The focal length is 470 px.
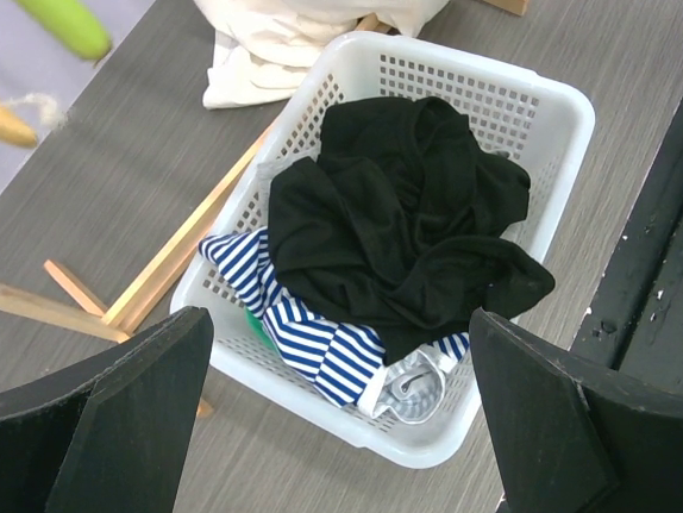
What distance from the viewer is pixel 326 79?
0.470 m

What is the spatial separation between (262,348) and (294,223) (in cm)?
13.5

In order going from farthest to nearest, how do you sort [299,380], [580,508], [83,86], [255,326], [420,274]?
[83,86], [255,326], [299,380], [420,274], [580,508]

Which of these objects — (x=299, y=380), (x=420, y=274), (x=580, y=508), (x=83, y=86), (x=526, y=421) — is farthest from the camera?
(x=83, y=86)

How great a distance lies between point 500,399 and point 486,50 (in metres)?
0.542

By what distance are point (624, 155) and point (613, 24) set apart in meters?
0.177

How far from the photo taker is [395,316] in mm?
350

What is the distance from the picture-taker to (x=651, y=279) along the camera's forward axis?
0.442 meters

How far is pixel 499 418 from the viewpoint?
0.395 feet

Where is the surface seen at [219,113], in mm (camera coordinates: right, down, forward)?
(-156, -183, 603)

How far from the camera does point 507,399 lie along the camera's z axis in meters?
0.114

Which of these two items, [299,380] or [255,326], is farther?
[255,326]

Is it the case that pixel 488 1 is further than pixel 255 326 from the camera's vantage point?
Yes

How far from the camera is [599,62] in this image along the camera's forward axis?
1.730 ft

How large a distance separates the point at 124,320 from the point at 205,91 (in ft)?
1.040

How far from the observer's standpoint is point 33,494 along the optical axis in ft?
0.215

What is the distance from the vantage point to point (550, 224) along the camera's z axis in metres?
0.362

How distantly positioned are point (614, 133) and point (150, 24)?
0.640 metres

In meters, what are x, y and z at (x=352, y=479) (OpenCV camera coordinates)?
(0.010, 0.204, 0.424)

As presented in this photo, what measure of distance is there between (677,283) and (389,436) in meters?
0.313

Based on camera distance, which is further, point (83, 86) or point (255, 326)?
point (83, 86)

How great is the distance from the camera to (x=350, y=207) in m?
0.353

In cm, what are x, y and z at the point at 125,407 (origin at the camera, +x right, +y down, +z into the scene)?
(-4.3, 3.0, 9.2)
